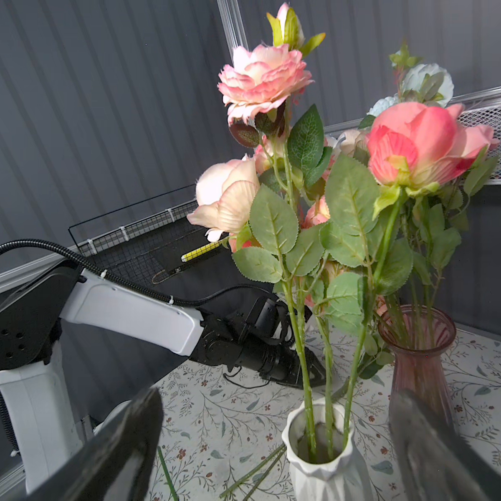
If x were measured leftward from the right edge, which of the vase near (337, 481) and the image centre would have the higher x, the object or the centre?
Answer: the centre
To approach the vase near (337, 481) from its side facing toward the gripper, should you come in from the left or right, in the camera's view?
Answer: left
Suppose the picture is drawn on a screen starting at its bottom row. Which shows up first, the pink rose near (267, 74) or the vase near (337, 481)?
Answer: the vase
